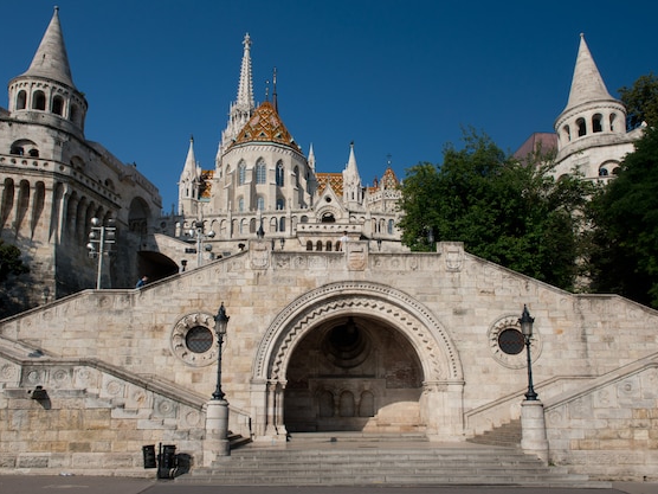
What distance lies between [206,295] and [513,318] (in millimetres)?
9204

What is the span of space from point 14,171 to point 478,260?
2813cm

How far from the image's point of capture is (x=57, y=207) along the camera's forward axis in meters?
34.8

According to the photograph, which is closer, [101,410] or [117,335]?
[101,410]

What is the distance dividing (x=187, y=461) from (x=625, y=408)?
33.3 ft

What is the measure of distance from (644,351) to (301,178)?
5810 centimetres

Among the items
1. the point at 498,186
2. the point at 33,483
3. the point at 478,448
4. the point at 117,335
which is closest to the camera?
the point at 33,483

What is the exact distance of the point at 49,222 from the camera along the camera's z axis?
34137mm

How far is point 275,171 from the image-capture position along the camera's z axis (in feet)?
230

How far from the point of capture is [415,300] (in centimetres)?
1759

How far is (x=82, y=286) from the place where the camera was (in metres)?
35.7

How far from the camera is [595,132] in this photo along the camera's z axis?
43.2 m

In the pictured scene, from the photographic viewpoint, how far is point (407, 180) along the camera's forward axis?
1151 inches

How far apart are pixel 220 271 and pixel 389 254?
16.9 feet

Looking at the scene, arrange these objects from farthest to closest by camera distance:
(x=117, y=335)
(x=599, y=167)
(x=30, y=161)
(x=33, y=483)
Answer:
(x=599, y=167) > (x=30, y=161) > (x=117, y=335) > (x=33, y=483)

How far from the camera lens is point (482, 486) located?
465 inches

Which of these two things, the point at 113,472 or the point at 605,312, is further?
the point at 605,312

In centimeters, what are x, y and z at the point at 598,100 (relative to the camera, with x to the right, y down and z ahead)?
(1953, -1065, 4233)

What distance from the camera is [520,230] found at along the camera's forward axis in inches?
1017

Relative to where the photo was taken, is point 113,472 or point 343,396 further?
point 343,396

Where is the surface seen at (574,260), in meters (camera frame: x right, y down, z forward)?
(11.49, 0.61, 27.30)

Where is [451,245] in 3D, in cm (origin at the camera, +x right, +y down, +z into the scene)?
(378, -4, 1806)

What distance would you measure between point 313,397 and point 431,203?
11.8 metres
